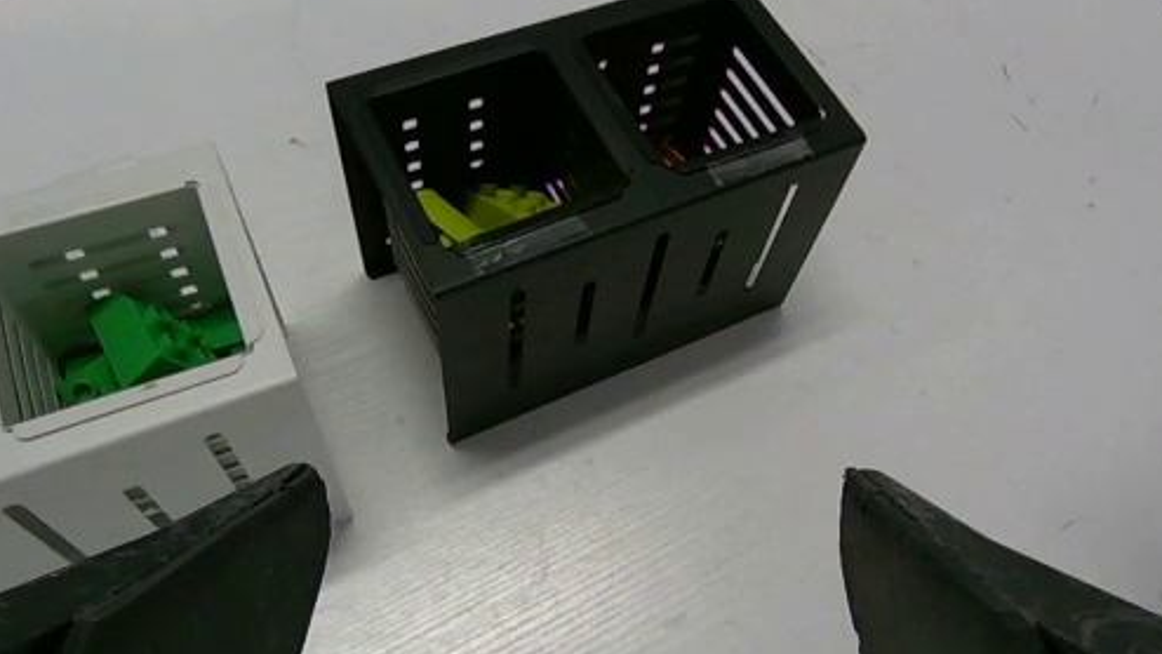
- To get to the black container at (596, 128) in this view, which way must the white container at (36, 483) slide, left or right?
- right
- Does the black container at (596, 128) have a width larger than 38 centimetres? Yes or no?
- no
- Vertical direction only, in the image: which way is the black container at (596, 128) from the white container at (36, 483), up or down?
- up
